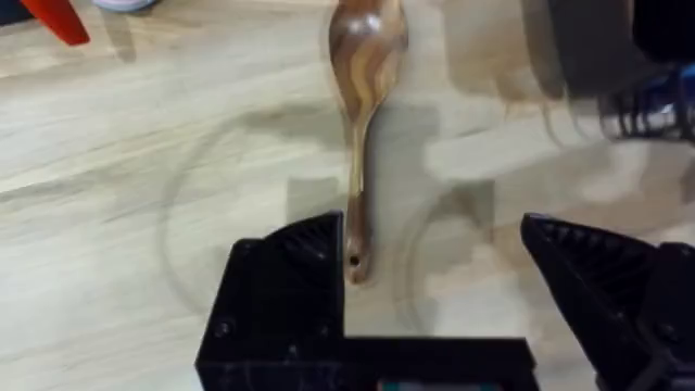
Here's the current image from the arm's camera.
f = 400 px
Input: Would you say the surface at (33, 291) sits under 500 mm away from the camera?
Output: Yes.
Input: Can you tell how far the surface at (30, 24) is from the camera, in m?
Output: The distance between the lens and the surface at (30, 24) is 0.337 m.
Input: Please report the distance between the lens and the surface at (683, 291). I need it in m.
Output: The z-distance from the camera to the surface at (683, 291) is 0.138 m.
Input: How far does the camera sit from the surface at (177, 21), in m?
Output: Seen from the camera, the surface at (177, 21) lies at a depth of 0.344 m.
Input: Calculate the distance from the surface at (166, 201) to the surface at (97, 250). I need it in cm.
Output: Straight-line distance, the surface at (166, 201) to the surface at (97, 250): 7.4 cm.
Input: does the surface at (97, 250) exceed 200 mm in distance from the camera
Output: Yes.
